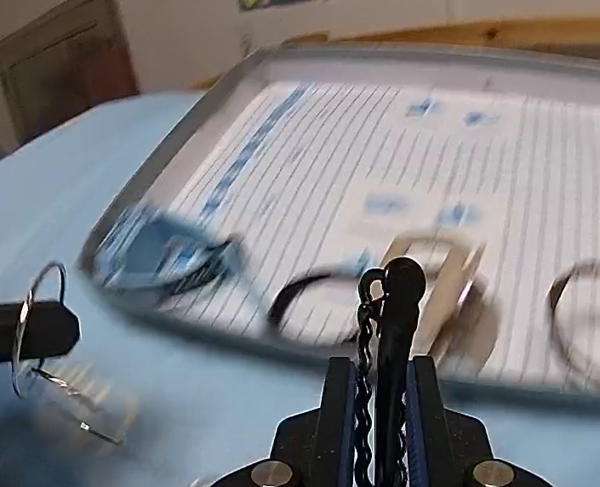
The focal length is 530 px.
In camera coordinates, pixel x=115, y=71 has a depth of 160.0 centimetres.
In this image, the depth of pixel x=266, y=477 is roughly 7.7 centimetres.
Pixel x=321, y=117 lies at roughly 37.4 centimetres from the camera.
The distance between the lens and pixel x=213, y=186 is 34.7 centimetres.
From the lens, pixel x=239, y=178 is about 34.4 centimetres away.
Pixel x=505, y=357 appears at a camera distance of 21.3 centimetres.
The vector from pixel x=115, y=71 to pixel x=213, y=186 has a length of 147.1 centimetres.
